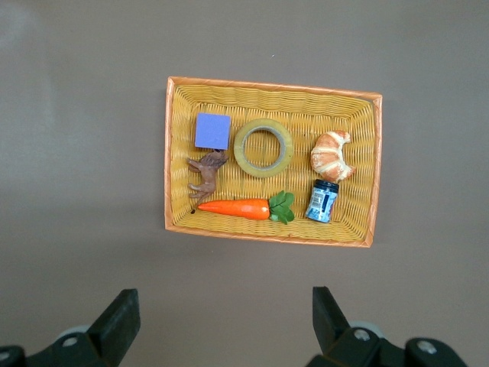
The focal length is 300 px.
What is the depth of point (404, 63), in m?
0.586
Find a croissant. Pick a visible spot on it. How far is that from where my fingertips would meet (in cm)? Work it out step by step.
Where the fingertips would meet: pixel (226, 292), depth ≈ 16.4 cm
Croissant: pixel (330, 157), depth ≈ 55.5 cm
Ahead = object depth - fingertip depth = 55.5 - 16.4 = 39.1 cm
Right of the fingertips ≈ 16.9 cm
Down from the fingertips ≈ -11.2 cm
Straight-line distance = √(ahead² + right² + down²) = √(39.1² + 16.9² + (-11.2)²) = 44.0 cm
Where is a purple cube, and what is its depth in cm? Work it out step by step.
Pixel: (212, 131)
Edges: (210, 148), (214, 114)
Size in pixels = √((214 - 210)² + (148 - 114)²) = 34 px
True size ≈ 6.1 cm
Distance from the camera = focal length × true size / size in pixels = 300 × 6.1 / 34 = 53.8 cm
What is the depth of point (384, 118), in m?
0.593
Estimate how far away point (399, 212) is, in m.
0.606
